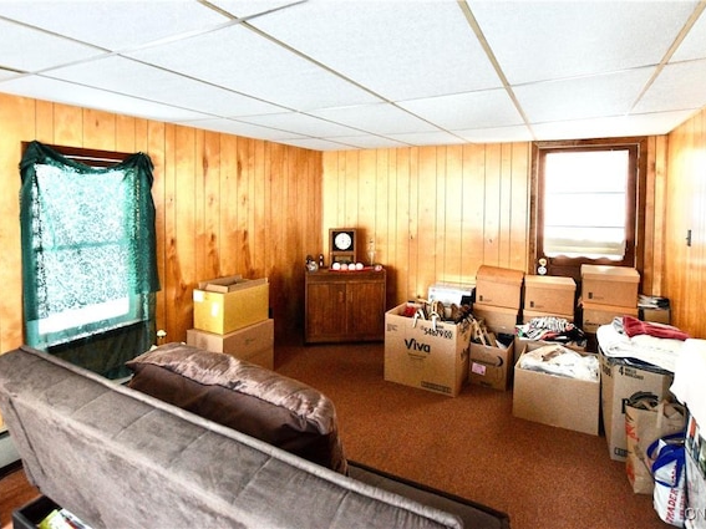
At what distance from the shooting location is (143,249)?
3.12 m

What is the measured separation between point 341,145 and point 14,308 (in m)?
3.09

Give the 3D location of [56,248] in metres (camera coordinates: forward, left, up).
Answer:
(2.63, 1.74, 0.09)

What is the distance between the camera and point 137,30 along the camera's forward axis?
152 centimetres

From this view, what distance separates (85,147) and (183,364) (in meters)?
1.90

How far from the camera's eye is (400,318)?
3.73m

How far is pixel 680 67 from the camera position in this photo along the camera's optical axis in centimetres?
201

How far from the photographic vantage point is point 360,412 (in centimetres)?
323

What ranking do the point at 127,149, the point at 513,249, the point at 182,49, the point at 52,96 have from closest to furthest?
the point at 182,49
the point at 52,96
the point at 127,149
the point at 513,249

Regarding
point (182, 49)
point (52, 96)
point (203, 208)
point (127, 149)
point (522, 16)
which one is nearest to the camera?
point (522, 16)

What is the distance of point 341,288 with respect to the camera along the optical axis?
4612 millimetres

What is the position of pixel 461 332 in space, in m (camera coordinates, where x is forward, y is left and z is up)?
(3.56, -0.83, -0.53)

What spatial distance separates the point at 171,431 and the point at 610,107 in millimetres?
2923

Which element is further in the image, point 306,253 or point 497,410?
point 306,253

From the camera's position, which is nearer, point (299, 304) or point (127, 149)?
point (127, 149)

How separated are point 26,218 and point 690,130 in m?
4.11

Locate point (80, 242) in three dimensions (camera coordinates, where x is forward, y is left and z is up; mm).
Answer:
(2768, 1680, 138)

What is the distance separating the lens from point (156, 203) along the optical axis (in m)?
3.28

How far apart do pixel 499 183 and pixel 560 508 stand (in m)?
2.92

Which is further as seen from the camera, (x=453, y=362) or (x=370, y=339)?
(x=370, y=339)

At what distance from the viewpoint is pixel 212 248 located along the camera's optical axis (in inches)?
149

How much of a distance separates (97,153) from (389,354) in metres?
2.57

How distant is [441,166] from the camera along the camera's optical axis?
4642 millimetres
